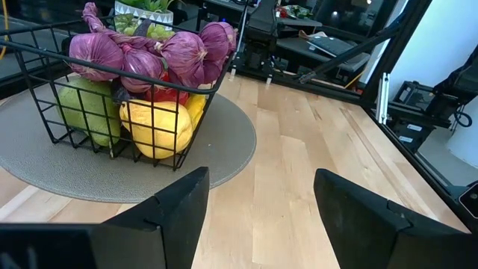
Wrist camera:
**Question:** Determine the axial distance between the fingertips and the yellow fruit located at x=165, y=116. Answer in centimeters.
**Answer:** Around 18.3 centimeters.

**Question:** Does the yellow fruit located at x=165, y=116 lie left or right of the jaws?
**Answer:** Left.

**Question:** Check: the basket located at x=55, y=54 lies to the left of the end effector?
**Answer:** Yes.

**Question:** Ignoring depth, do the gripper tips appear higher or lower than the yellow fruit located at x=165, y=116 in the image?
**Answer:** Lower.

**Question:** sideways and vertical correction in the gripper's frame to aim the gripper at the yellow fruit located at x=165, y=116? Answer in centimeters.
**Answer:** Left by 10.1 centimeters; down by 2.1 centimeters.

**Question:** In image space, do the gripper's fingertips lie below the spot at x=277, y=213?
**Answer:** No.

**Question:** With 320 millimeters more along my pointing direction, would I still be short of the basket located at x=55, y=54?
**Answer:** No.

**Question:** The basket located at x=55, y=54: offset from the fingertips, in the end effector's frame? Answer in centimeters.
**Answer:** Left by 18.0 centimeters; up by 5.1 centimeters; forward by 13.4 centimeters.

